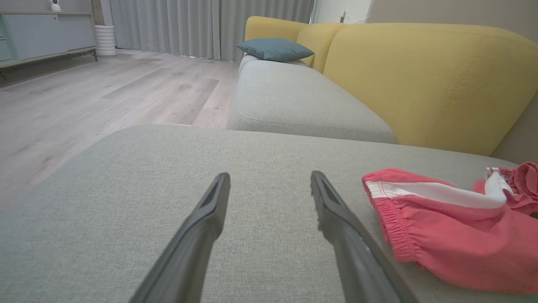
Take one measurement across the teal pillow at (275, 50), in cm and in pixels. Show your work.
Real size ≈ 56.7 cm
Endpoints: (241, 50), (310, 50)
Size in pixels = 310 - 241 = 69 px
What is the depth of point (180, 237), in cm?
6.9
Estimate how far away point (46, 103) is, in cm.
124.6
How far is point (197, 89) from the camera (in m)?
1.887
